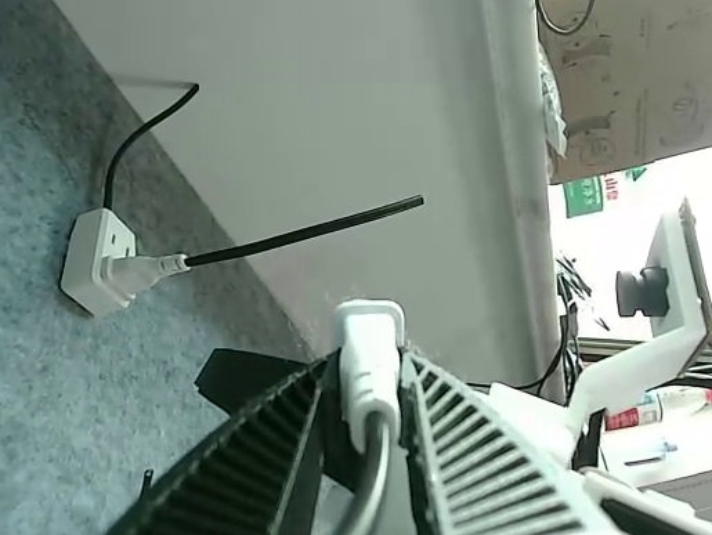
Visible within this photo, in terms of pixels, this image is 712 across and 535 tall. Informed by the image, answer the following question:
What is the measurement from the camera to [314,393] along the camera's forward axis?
116 mm

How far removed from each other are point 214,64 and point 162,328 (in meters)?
0.182

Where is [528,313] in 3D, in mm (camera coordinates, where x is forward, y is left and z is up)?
(687, -193, -51)

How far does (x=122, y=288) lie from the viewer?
0.322 m

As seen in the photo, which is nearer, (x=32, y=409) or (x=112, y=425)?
(x=32, y=409)

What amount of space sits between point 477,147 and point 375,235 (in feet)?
0.426

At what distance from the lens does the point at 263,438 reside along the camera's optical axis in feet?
0.332

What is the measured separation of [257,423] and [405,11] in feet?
1.180

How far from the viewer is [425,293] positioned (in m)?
0.652

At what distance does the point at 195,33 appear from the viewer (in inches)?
16.24

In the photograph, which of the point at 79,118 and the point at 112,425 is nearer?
the point at 112,425

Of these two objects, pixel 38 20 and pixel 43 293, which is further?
pixel 38 20

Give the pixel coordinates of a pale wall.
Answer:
[333, 75]

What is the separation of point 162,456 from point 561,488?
0.290 metres

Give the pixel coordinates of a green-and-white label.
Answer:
(595, 195)

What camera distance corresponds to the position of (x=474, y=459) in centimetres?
9.4

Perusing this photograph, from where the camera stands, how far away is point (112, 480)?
0.958 feet

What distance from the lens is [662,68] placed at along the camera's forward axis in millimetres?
550

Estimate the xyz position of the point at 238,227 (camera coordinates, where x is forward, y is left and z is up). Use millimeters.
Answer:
(550, 102, 35)
